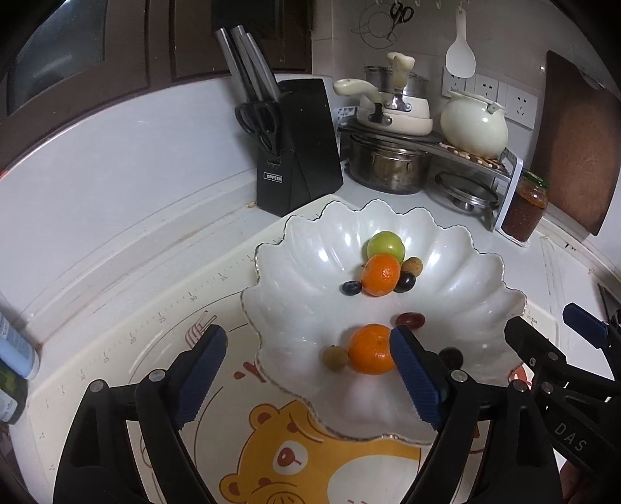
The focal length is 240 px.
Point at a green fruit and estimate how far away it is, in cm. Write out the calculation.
Position in the image: (385, 244)
Opposite edges: (366, 243), (405, 250)
Size in the image = √((405 - 366)² + (250 - 243)²) = 40 px
Real size ≈ 4.8 cm
Distance from the camera = focal length × real size / size in the image = 240 × 4.8 / 40 = 28.8 cm
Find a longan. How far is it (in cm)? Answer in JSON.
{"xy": [335, 356], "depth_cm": 19.3}
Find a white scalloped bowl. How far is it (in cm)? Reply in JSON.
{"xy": [307, 272], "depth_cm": 27.4}
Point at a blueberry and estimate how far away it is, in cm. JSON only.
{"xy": [352, 287], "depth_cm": 26.3}
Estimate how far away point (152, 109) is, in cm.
23.1
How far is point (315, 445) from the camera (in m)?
0.16
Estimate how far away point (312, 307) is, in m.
0.25
